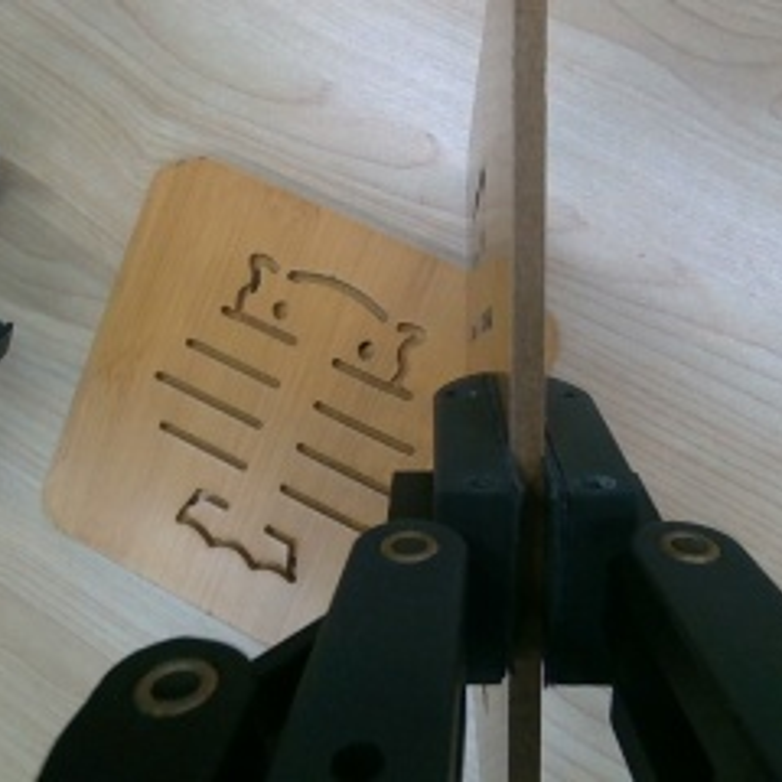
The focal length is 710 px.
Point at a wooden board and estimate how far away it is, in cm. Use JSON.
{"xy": [275, 356], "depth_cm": 22.9}
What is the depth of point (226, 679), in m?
0.055
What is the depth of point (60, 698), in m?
0.263
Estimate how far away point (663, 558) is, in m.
0.070
